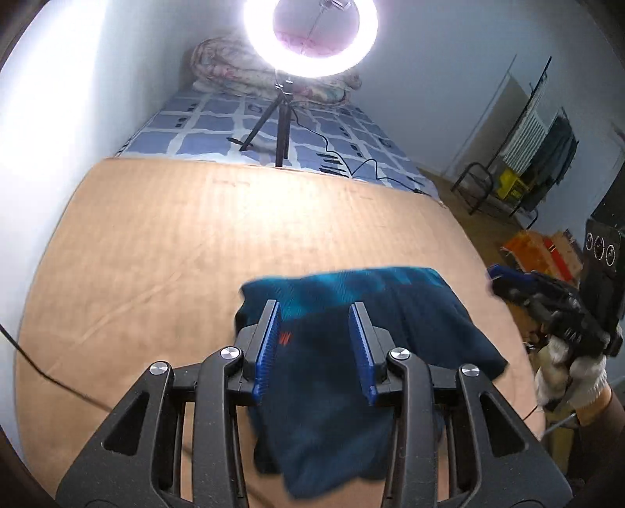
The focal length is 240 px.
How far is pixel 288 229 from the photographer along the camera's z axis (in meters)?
0.38

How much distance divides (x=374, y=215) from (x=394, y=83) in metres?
1.54

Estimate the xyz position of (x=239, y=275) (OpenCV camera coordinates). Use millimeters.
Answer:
(-98, 37, 303)

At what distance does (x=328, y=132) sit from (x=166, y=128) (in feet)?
1.72

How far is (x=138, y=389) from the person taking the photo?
0.05 m

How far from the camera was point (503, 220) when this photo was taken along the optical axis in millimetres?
2284

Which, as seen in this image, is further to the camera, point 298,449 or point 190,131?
point 190,131

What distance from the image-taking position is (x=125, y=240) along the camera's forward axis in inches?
10.15

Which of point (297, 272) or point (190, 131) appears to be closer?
point (297, 272)

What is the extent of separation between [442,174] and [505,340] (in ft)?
7.51

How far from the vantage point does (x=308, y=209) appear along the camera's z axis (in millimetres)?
434

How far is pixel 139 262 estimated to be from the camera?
0.25 m

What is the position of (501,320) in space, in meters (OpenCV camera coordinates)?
(0.444, 0.174, 0.423)

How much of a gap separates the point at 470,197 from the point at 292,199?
251.2 cm

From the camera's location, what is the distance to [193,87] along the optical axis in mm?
696

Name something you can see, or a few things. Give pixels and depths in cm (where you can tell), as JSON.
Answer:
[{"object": "cable", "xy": [375, 167]}, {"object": "checked bedsheet", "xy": [203, 129], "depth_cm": 52.6}, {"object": "ring light", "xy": [310, 37]}, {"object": "brown cardboard sheet", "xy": [175, 242], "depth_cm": 29.2}, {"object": "dark blue garment", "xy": [319, 365], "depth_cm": 19.4}]

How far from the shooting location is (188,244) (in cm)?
30.0

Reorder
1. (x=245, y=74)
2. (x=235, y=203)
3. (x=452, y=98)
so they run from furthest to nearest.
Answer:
(x=452, y=98) → (x=245, y=74) → (x=235, y=203)
